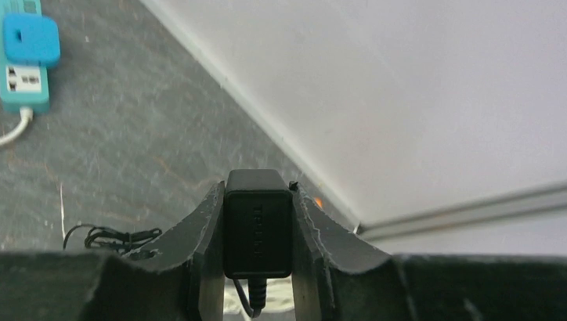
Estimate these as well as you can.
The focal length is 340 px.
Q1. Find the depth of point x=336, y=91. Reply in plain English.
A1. From the viewpoint of this photo, point x=336, y=91 is 51.2cm away.

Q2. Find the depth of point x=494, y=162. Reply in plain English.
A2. From the viewpoint of this photo, point x=494, y=162 is 45.9cm away.

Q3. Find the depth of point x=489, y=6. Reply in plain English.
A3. From the viewpoint of this photo, point x=489, y=6 is 35.0cm away.

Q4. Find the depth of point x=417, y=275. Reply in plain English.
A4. From the viewpoint of this photo, point x=417, y=275 is 3.4cm away.

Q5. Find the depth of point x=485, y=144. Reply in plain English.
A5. From the viewpoint of this photo, point x=485, y=144 is 44.9cm away.

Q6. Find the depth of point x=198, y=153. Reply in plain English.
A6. From the viewpoint of this photo, point x=198, y=153 is 51.5cm away.

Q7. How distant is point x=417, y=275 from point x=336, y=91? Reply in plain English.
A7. Point x=417, y=275 lies at a distance from point x=336, y=91 of about 49.6cm.

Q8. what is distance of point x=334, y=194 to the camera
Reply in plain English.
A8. The camera depth at point x=334, y=194 is 65.0cm.

